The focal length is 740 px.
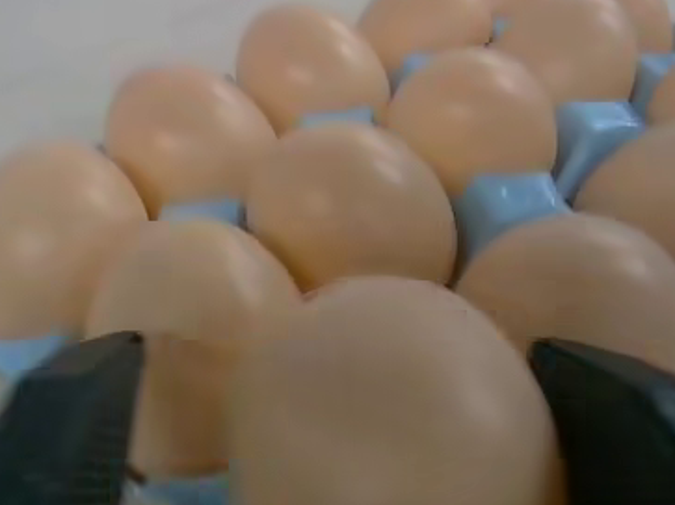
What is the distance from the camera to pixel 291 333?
0.087 metres

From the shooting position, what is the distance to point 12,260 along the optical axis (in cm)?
13.0

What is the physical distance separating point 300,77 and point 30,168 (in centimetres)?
6.8

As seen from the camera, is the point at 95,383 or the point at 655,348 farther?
the point at 655,348

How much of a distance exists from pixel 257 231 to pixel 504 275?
44 millimetres

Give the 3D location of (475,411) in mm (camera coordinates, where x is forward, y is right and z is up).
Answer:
(77, 14, -17)

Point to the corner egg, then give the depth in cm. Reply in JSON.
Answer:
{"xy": [398, 476], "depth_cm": 7.4}

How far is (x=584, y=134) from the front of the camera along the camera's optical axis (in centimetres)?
17.2

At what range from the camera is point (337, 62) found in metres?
0.180

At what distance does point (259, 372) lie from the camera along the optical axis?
8.7 cm

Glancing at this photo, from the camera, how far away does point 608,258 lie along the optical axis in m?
0.115

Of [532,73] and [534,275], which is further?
[532,73]

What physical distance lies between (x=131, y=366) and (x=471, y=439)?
43 mm

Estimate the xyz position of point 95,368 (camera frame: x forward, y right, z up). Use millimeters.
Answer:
(80, -27, -13)

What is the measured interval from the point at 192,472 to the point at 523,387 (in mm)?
52

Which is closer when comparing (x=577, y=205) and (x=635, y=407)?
(x=635, y=407)

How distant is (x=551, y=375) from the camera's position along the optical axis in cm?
9.4

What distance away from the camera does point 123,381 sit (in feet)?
0.283
